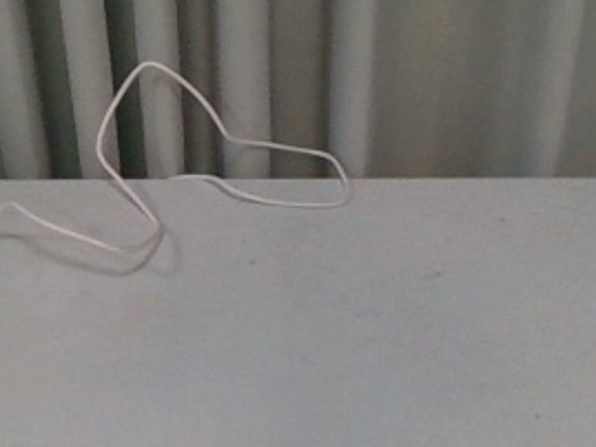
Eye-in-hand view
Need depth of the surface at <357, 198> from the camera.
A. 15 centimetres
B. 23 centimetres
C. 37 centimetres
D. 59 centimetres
D

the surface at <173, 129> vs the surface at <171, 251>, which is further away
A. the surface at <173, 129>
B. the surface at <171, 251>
A

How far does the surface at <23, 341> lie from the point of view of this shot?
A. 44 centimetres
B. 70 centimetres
A

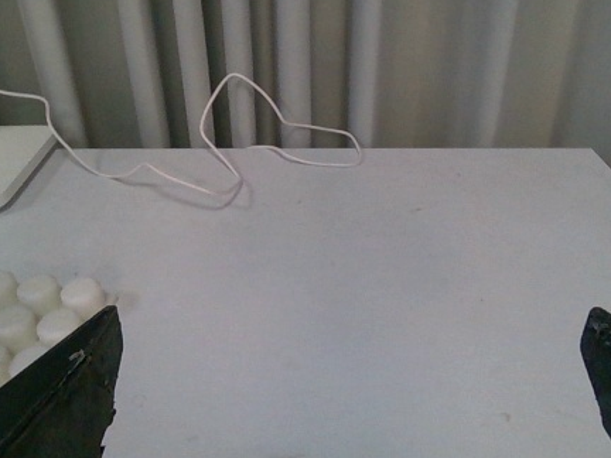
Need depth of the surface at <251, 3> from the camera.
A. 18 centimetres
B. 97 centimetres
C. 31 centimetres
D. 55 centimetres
D

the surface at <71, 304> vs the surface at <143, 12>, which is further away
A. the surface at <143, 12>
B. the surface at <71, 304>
A

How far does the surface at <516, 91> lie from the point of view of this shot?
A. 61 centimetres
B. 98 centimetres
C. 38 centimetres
A

